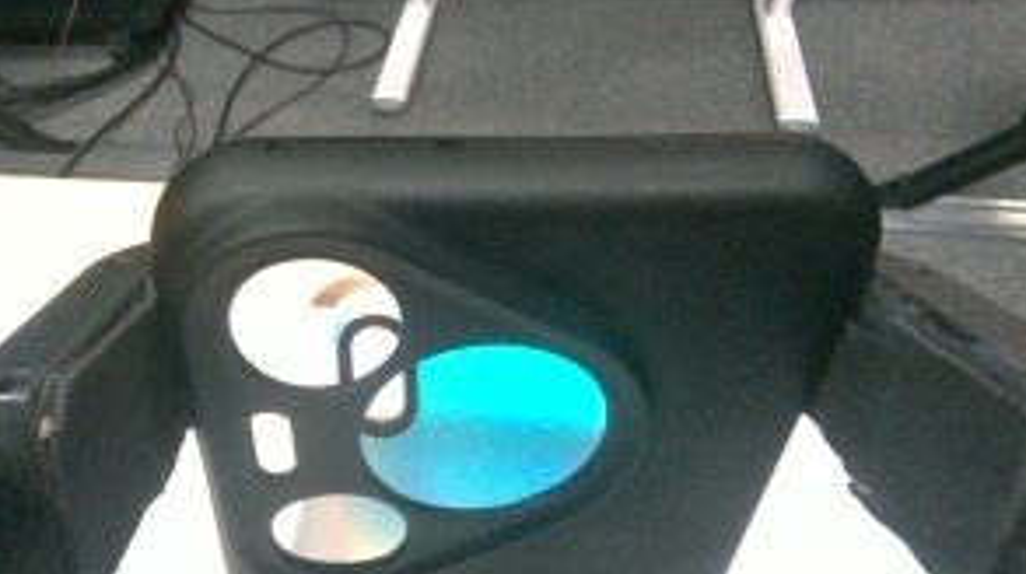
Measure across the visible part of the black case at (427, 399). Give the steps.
Physical size ≈ 7.0 cm
Opposite edges: (194, 399), (810, 399)
Apparent size = 810 - 194 = 616 px
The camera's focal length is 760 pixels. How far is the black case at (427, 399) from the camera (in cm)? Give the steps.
Distance from the camera = focal length · physical size / apparent size = 760 · 7.0 / 616 = 8.6 cm
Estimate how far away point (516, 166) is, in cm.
7.5
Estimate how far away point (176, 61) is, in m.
1.63
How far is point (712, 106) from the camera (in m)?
1.43
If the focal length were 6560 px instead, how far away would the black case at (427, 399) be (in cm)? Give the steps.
Distance from the camera = focal length · physical size / apparent size = 6560 · 7.0 / 616 = 74.5 cm
